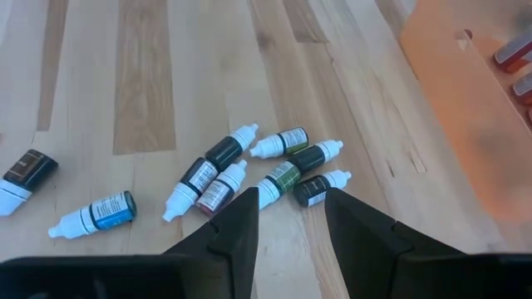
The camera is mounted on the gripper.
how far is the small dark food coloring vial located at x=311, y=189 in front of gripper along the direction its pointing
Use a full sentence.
The axial distance from the jaws to the small dark food coloring vial located at x=311, y=189 is 3.2 inches.
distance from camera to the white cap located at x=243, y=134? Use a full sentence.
From where the picture was taken, the white cap located at x=243, y=134 is about 8.4 inches away.
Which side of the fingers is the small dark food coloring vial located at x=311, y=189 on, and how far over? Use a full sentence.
The left-right offset of the small dark food coloring vial located at x=311, y=189 with respect to the end effector is 0.9 inches to the right.
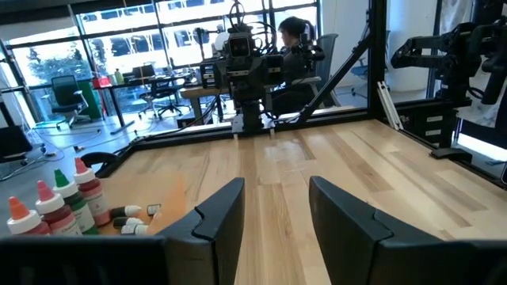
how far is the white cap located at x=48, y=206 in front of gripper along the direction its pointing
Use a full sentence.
The axial distance from the jaws to the white cap located at x=48, y=206 is 7.0 inches.
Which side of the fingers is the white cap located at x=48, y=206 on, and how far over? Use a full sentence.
The left-right offset of the white cap located at x=48, y=206 with respect to the end effector is 10.7 inches to the left.
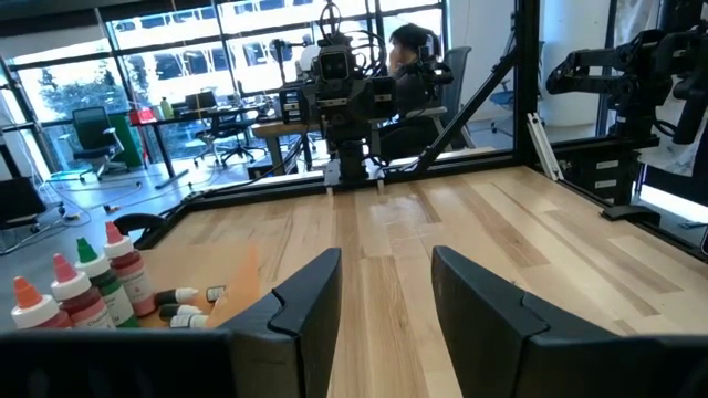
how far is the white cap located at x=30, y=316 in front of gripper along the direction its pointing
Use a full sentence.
The axial distance from the jaws to the white cap located at x=30, y=316 is 5.5 inches.
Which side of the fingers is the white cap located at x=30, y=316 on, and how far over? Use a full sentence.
The left-right offset of the white cap located at x=30, y=316 with respect to the end effector is 10.7 inches to the left.
